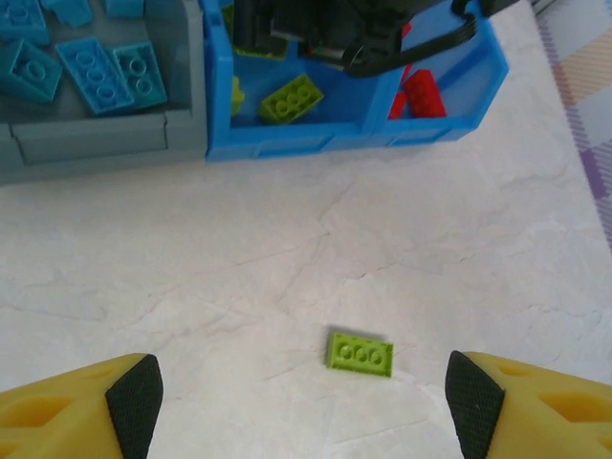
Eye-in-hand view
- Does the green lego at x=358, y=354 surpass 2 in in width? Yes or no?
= No
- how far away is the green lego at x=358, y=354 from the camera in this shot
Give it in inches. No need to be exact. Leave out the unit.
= 13
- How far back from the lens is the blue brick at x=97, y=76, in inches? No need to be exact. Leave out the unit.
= 12
